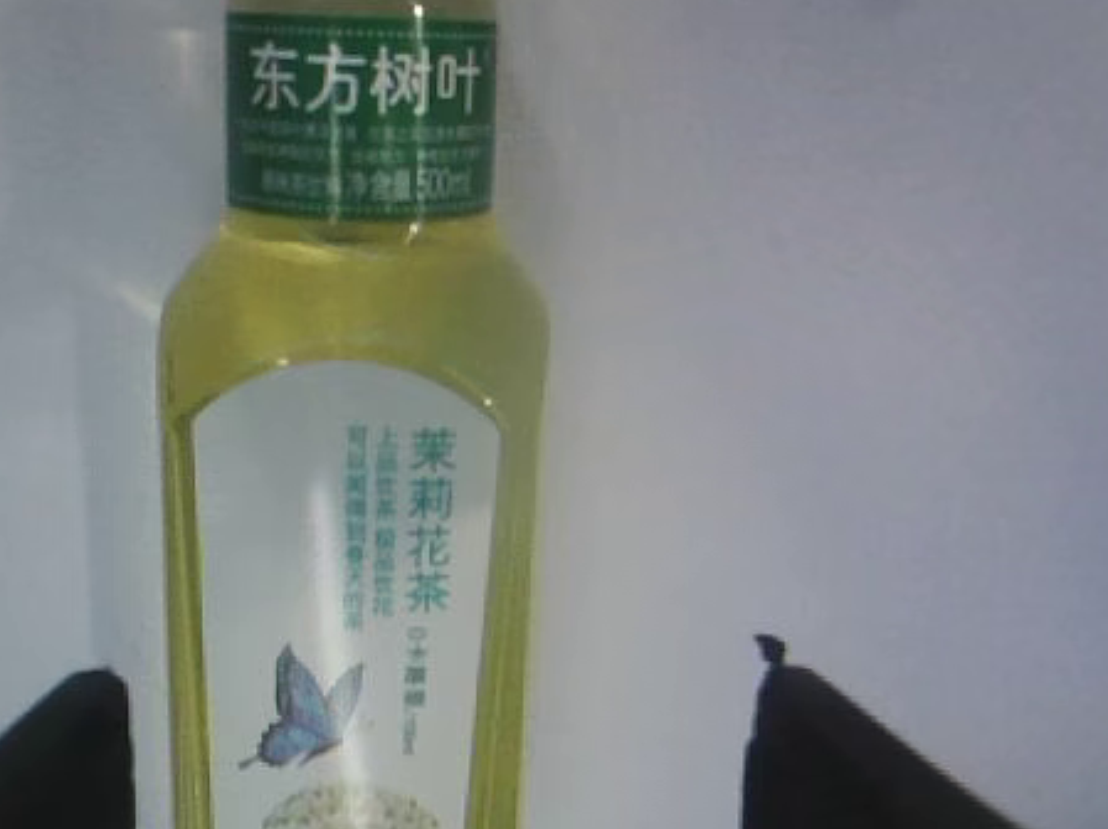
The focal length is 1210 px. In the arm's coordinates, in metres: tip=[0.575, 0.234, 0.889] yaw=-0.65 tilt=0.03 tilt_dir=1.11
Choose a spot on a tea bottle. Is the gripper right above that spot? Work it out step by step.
Tea bottle: at (349, 502)
Spot straight below the gripper: (438, 536)
Offset right in the image ≈ -0.012 m
Offset up in the image ≈ 0.006 m
Image right, in the arm's axes = (cos(yaw), sin(yaw)) = (cos(-0.65), sin(-0.65)) = (0.796, -0.605)
Image up, in the arm's axes = (-sin(yaw), cos(yaw)) = (0.605, 0.796)
Move = offset right × image right + offset up × image up = -0.012 × (0.796, -0.605) + 0.006 × (0.605, 0.796) = (-0.006, 0.012) m
New position = tip + move = (0.575, 0.234) + (-0.006, 0.012) = (0.569, 0.246) m
Length of the move = √((-0.006)² + 0.012²) = 0.013 m
Lined up (within 0.02 m)? 0.013 < 0.02, so yes
